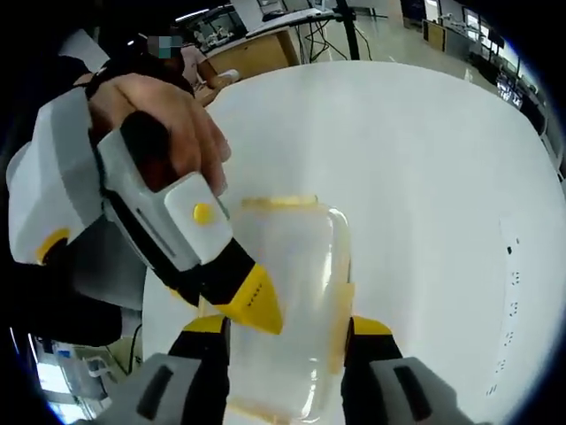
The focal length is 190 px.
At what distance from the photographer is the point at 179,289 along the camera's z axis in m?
0.12

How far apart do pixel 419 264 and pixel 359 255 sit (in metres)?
0.07

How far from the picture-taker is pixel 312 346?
0.526ft

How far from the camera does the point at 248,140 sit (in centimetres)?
29.1

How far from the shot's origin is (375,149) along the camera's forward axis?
21.3 centimetres

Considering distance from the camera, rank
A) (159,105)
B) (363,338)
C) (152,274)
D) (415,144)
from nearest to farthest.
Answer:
(159,105)
(363,338)
(415,144)
(152,274)

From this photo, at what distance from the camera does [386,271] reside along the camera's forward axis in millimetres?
164

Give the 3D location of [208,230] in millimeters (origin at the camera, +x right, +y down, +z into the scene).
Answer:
(-28, 1, 63)

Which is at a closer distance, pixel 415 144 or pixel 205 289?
pixel 205 289

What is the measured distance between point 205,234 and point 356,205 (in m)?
0.17

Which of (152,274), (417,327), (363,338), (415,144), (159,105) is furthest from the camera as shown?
(152,274)

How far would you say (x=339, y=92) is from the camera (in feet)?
0.91

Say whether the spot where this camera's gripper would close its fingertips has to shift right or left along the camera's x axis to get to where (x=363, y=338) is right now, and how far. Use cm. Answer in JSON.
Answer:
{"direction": "right", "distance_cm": 2.6}

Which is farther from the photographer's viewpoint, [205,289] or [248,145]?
[248,145]

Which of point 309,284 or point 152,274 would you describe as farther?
point 152,274

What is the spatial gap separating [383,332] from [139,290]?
0.38 m

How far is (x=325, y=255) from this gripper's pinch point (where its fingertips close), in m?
0.07

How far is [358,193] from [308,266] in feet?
0.33

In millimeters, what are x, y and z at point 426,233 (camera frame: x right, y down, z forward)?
(154, 6, 160)

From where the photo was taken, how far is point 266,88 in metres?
0.35

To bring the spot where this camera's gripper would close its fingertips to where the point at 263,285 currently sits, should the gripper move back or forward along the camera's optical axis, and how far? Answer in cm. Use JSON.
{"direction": "back", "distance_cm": 4.3}

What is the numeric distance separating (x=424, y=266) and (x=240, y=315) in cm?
18.1

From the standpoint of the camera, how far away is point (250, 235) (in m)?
0.22

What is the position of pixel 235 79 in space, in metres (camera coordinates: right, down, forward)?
(-0.272, -0.822, 0.765)

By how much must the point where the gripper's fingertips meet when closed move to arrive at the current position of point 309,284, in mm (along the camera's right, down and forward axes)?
(14, 3, 55)

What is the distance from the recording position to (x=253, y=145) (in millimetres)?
281
